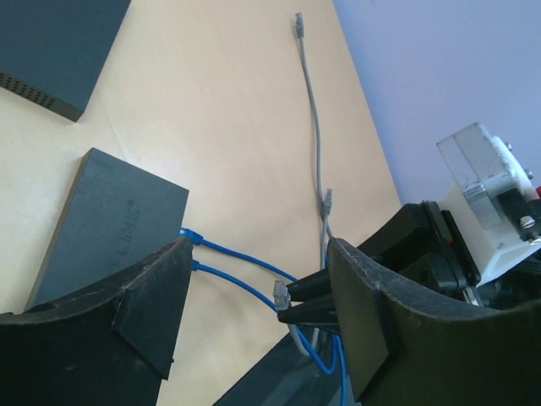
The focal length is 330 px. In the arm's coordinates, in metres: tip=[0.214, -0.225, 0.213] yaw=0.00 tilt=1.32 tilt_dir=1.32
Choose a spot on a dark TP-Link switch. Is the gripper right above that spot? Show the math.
Dark TP-Link switch: pixel (57, 41)
Spot straight below the gripper: (104, 282)
Gap right in the picture ≈ -0.077 m
Gap up in the picture ≈ 0.190 m
Picture right, in the arm's axes = (cos(yaw), sin(yaw)) = (cos(0.00), sin(0.00)) = (1.000, 0.000)
Picture up, in the arm's axes = (-sin(yaw), cos(yaw)) = (0.000, 1.000)
Move = gap right × picture right + gap up × picture up = -0.077 × (1.000, 0.000) + 0.190 × (0.000, 1.000) = (-0.077, 0.190) m
New position = tip + move = (0.214, -0.225) + (-0.077, 0.190) = (0.137, -0.035) m
Length of the move = √((-0.077)² + 0.190²) = 0.205 m
Lined up (within 0.02 m)? 0.205 ≥ 0.02, so no
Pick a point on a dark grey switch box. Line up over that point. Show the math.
Dark grey switch box: pixel (122, 211)
Spot straight below the gripper: (104, 282)
Gap right in the picture ≈ -0.001 m
Gap up in the picture ≈ 0.058 m
Picture right, in the arm's axes = (cos(yaw), sin(yaw)) = (cos(0.00), sin(0.00)) = (1.000, 0.000)
Picture up, in the arm's axes = (-sin(yaw), cos(yaw)) = (0.000, 1.000)
Move = gap right × picture right + gap up × picture up = -0.001 × (1.000, 0.000) + 0.058 × (0.000, 1.000) = (-0.001, 0.058) m
New position = tip + move = (0.214, -0.225) + (-0.001, 0.058) = (0.213, -0.167) m
Length of the move = √((-0.001)² + 0.058²) = 0.058 m
Lined up before moving (within 0.02 m)? 0.058 ≥ 0.02, so no
